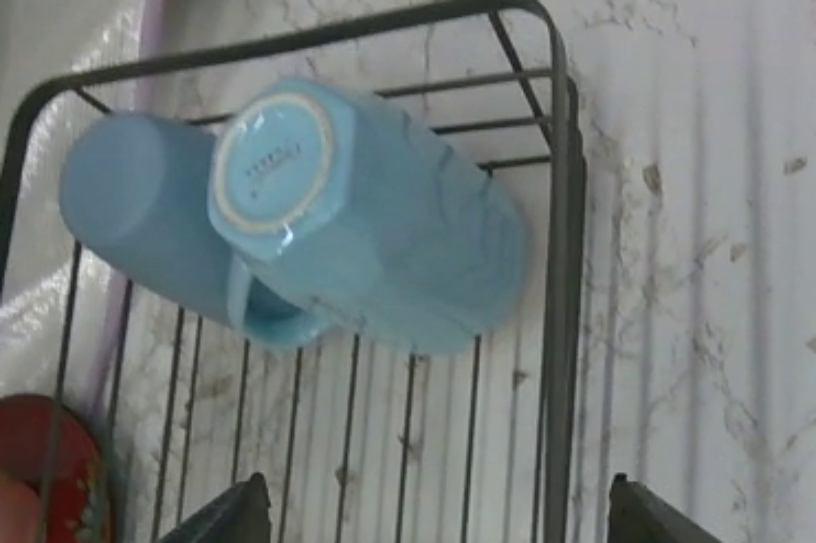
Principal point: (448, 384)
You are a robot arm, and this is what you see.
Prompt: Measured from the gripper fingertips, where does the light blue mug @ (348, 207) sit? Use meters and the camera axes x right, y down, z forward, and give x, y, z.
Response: -0.029, -0.075, 0.114

